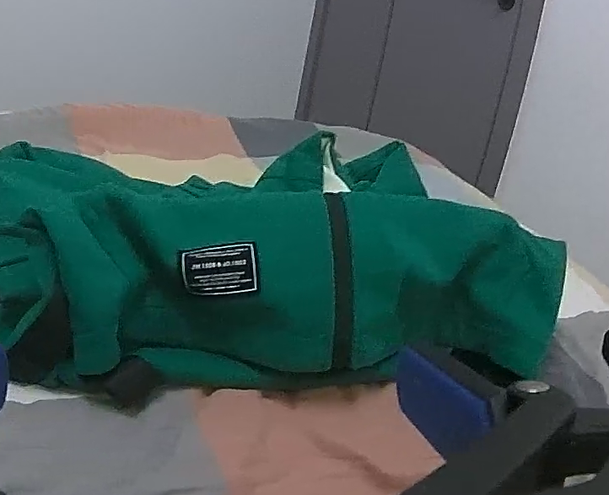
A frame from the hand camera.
[request] Distance of the spot at pixel (331,231) from the lens?
[reply] I'd estimate 0.406m.
[request] Could you work out the distance between the spot at pixel (331,231) and the spot at pixel (391,212)?
[reply] I get 0.050m.
[request] Let me know how far beyond the spot at pixel (397,310) the spot at pixel (51,108) sits along the viewing direction.
[reply] The spot at pixel (51,108) is farther by 0.451m.
[request] Find the distance between the spot at pixel (209,106) and the camera.
[reply] Depth: 2.109m.
[request] Which is farther away in this picture, the spot at pixel (91,128) or the spot at pixel (391,212)?
[reply] The spot at pixel (91,128), by depth.
[request] Quick check: how far is the spot at pixel (397,310) from the spot at pixel (511,349)?
[reply] 0.094m
[request] Estimate how far the spot at pixel (51,108) lies from the spot at pixel (91,128) in the physical scene.
[reply] About 0.082m.
[request] how far away is the spot at pixel (511,349) from the camera in this shot
[reply] Approximately 0.435m.
